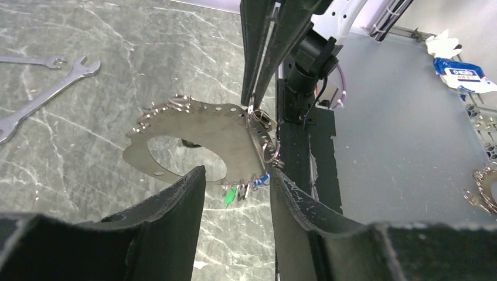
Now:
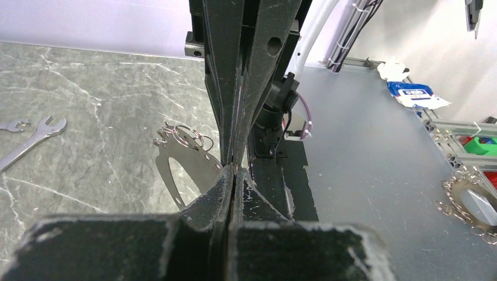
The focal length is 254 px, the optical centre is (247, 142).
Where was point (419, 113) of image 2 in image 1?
[463, 96]
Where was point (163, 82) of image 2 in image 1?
[197, 32]
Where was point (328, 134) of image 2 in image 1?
[361, 107]
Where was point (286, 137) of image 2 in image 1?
[317, 105]
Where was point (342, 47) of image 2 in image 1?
[392, 12]
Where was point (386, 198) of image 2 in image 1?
[411, 179]
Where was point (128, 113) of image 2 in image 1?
[160, 61]
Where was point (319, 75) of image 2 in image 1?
[360, 43]
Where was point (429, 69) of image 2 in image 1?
[483, 48]
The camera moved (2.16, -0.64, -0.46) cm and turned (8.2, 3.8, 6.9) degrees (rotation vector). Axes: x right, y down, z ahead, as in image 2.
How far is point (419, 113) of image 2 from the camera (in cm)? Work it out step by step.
Same point in image 1: (463, 96)
Lens distortion: small
With the camera's turn undone = (463, 96) rotated by (-8.2, -3.8, -6.9) degrees = (427, 111)
Parallax in x = 427 − 419 = 8 px, too small to triangulate
Depth ≈ 72.8 cm
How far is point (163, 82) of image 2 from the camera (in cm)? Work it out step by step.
Same point in image 1: (197, 32)
Lens distortion: small
With the camera's turn undone = (197, 32) rotated by (-8.2, -3.8, -6.9) degrees = (172, 79)
Parallax in x = 172 − 163 = 9 px, too small to triangulate
Depth ≈ 62.4 cm
